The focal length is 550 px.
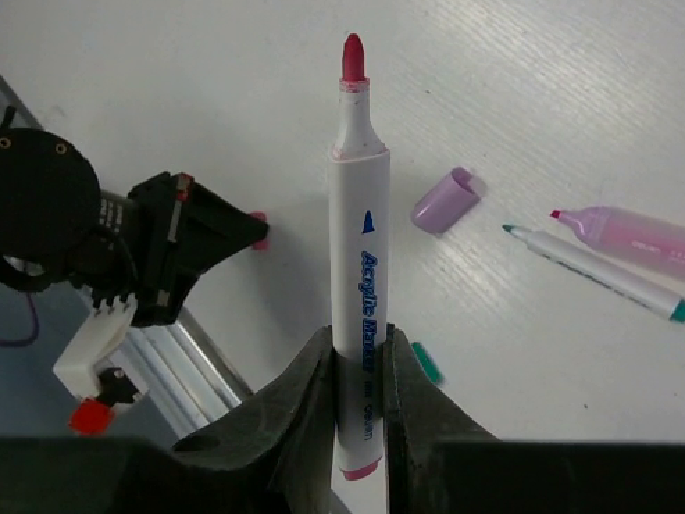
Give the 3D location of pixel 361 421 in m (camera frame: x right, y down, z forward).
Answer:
(0.005, 0.041, 0.134)

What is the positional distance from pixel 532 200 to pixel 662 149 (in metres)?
0.074

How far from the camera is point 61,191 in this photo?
259mm

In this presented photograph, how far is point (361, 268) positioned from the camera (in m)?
0.115

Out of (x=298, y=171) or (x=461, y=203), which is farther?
(x=298, y=171)

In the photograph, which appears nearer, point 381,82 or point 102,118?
point 381,82

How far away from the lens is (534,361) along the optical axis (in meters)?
0.323

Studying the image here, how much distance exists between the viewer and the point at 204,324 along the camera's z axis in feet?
1.640

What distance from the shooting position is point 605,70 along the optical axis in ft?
0.968

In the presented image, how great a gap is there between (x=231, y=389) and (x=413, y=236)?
0.223 m

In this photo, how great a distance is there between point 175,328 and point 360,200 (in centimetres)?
45.0

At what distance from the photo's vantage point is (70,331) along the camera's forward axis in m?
0.637

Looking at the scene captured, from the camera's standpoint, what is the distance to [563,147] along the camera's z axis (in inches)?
12.19

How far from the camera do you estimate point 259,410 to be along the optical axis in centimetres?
9.0

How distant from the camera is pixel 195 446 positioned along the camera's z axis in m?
0.074

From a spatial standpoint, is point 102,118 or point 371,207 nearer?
point 371,207

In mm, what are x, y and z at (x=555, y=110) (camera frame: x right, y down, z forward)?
(124, -85, 312)

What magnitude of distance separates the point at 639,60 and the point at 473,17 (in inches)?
4.16

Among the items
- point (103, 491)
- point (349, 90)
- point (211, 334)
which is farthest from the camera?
point (211, 334)

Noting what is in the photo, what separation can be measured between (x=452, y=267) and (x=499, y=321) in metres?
0.047

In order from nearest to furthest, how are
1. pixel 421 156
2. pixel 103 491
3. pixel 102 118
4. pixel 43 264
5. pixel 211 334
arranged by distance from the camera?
pixel 103 491 → pixel 43 264 → pixel 421 156 → pixel 211 334 → pixel 102 118

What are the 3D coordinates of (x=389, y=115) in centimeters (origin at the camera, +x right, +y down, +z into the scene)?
(3.3, -9.7, 37.8)

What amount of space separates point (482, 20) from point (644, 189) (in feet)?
0.471
